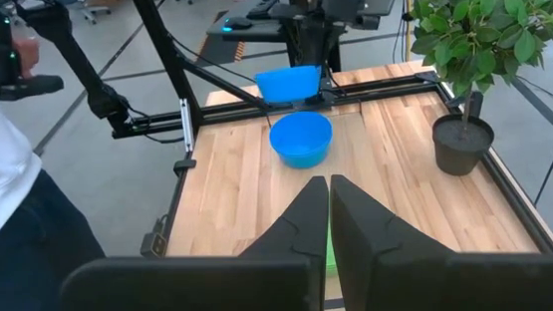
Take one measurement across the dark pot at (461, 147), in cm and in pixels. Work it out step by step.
Physical size ≈ 10.6 cm
Opposite edges: (463, 126), (463, 174)
Size in the image = 174 − 126 = 48 px
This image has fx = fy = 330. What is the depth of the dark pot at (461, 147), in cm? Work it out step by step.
Depth = focal length × physical size ÷ size in the image = 330 × 10.6 ÷ 48 = 72.9 cm
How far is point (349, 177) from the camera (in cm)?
57.5
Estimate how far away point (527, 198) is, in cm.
64.1
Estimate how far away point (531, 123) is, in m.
1.924
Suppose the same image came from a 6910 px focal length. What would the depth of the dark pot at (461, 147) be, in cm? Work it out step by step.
Depth = focal length × physical size ÷ size in the image = 6910 × 10.6 ÷ 48 = 1526.0 cm
